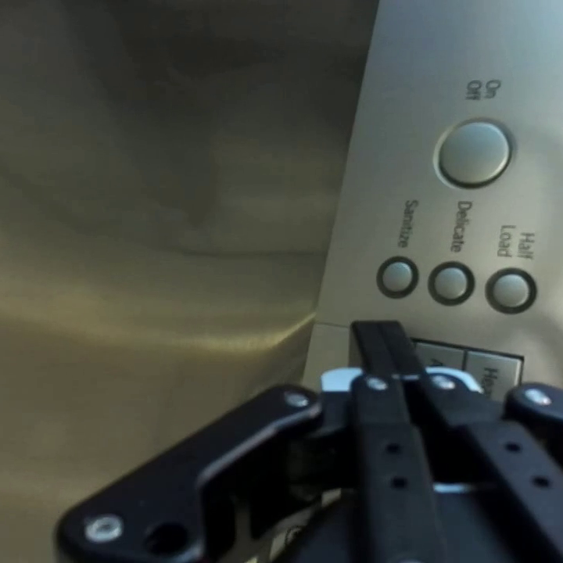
(1) width check, the large round silver button vs 0.35 inches: is it wider
(yes/no)
Solution: yes
(2) What's the camera depth reading for the large round silver button (inches)? Reply in plain English.
Solution: Around 7.0 inches.
